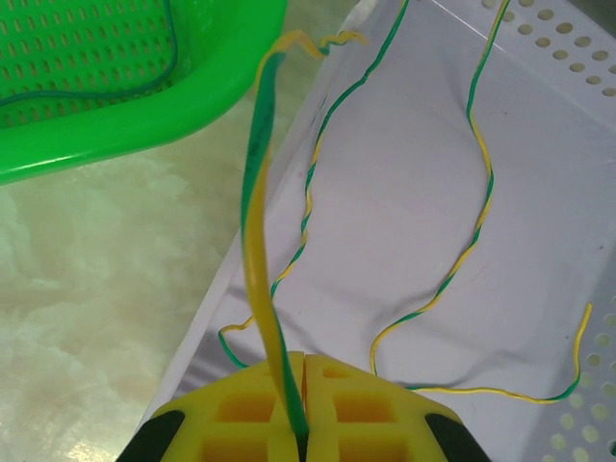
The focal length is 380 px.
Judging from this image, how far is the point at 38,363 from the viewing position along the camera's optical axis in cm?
20.6

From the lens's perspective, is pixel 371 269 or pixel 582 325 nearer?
pixel 371 269

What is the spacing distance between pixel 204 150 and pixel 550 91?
9.50 inches

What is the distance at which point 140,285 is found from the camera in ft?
0.709

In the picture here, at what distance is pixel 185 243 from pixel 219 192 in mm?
36

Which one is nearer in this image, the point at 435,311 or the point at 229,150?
the point at 229,150

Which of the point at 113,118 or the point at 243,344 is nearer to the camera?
the point at 113,118

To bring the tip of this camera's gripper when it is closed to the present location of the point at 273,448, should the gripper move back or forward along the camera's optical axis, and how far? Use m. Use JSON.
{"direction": "back", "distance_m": 0.038}

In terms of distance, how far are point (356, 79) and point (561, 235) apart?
0.598 ft

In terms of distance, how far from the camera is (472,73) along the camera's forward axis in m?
0.253

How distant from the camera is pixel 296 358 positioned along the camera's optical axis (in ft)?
0.285

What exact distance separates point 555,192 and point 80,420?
0.337m

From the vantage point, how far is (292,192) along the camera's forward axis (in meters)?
0.227

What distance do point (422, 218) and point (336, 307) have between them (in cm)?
8.0

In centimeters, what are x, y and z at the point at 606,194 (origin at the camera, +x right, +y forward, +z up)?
(22.3, 27.4, 2.9)

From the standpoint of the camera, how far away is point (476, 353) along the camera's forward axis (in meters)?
0.254

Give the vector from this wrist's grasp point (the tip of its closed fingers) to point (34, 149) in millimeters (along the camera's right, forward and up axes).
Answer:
(-85, 24, 61)

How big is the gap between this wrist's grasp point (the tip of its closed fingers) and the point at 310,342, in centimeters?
14.2

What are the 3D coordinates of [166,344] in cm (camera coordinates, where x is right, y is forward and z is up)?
(-7.8, 21.9, -6.4)

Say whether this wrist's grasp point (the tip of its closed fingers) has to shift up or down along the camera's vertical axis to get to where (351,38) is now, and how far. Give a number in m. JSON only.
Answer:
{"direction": "up", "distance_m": 0.115}

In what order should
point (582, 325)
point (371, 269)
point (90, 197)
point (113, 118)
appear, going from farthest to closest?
1. point (582, 325)
2. point (371, 269)
3. point (90, 197)
4. point (113, 118)

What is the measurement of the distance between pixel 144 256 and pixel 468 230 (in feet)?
0.673

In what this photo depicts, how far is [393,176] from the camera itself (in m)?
0.242

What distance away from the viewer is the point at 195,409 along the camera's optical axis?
0.212 ft

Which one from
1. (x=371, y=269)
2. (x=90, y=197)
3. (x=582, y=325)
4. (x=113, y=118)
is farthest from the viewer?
(x=582, y=325)

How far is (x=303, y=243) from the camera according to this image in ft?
0.750

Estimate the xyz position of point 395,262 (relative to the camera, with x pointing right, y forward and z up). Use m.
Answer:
(0.060, 0.243, -0.018)
